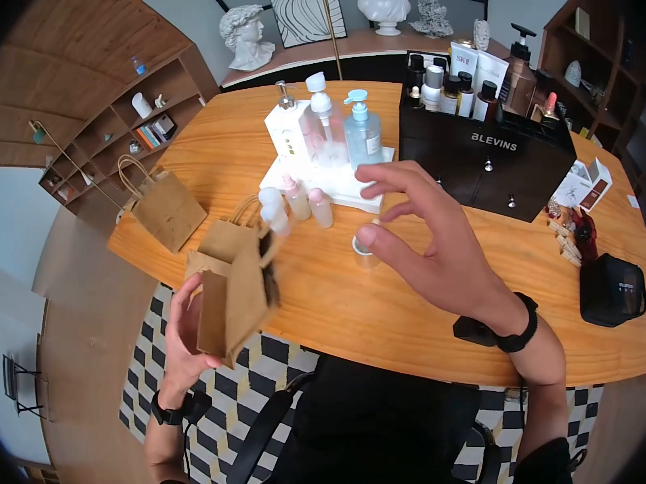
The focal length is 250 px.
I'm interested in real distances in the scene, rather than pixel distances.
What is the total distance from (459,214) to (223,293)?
28.0 cm

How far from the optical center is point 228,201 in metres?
0.511

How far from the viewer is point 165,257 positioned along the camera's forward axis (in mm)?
492

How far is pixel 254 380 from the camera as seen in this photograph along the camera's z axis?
102.6 centimetres

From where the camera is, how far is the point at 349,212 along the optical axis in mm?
445

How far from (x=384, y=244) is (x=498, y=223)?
0.368m

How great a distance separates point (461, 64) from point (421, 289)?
34.1cm

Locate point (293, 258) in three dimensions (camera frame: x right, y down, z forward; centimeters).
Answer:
(-5.1, 2.9, 43.0)

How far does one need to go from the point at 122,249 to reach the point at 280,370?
0.836 metres

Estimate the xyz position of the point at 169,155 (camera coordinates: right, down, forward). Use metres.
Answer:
(-0.552, -0.310, 0.723)

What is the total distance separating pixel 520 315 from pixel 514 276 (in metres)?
0.208

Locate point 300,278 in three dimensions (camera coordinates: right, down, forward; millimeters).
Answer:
(-38, 62, 412)

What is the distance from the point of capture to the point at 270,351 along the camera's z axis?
106.7cm

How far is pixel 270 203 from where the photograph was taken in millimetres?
410

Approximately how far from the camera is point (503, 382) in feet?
0.845

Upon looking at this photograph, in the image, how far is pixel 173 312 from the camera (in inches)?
9.80

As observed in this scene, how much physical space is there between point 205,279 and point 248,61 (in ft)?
6.680

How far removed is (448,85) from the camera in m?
0.258
